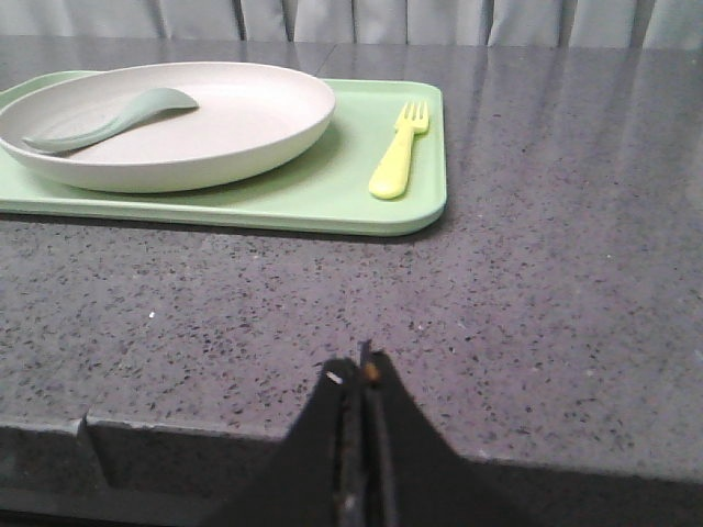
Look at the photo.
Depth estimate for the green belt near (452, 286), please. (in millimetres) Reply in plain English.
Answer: I can't see the green belt here.
Find the tray and give the pixel.
Answer: (330, 204)
Tell me the distance from the viewpoint to the point at (325, 373). (in millimetres) Reply in plain English.
Answer: The point at (325, 373) is at a depth of 104 mm.
which of the point at (635, 194) and the point at (519, 258) does the camera see from farther away
Reply in plain English.
Answer: Of the point at (635, 194) and the point at (519, 258), the camera is farther from the point at (635, 194).
